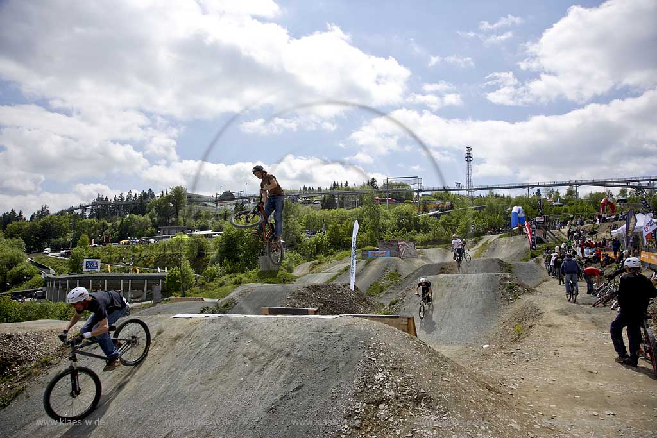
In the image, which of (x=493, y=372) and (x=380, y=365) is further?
(x=493, y=372)

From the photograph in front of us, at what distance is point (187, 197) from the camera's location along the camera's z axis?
814 inches

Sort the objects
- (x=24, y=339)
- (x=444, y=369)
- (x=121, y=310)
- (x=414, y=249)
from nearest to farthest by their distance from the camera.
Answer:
(x=444, y=369), (x=121, y=310), (x=24, y=339), (x=414, y=249)

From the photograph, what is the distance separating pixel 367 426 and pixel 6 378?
12778 mm

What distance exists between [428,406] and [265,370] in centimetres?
379

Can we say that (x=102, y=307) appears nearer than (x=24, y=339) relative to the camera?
Yes

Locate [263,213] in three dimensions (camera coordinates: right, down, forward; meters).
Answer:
(-2.45, -0.22, 16.16)

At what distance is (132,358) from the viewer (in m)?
11.7

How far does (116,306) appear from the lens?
10820mm

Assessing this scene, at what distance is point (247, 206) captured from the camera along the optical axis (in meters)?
19.4

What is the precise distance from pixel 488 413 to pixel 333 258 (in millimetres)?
59503

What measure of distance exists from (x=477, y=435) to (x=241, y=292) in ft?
68.9

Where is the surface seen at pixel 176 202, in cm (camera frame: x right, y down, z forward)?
(-2763, -291, 7800)

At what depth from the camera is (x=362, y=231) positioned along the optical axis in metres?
77.9

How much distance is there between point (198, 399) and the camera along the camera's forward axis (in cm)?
934

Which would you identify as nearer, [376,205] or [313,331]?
[313,331]

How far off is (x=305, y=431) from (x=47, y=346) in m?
12.0

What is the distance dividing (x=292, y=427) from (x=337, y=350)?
2064 mm

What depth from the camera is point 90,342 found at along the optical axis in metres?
10.3

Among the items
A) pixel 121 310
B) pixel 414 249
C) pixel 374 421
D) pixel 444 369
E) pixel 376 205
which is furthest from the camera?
pixel 376 205

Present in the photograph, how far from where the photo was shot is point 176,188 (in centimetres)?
7906

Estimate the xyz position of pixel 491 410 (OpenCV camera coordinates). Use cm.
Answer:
(288, 337, 759)

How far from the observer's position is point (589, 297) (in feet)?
70.4
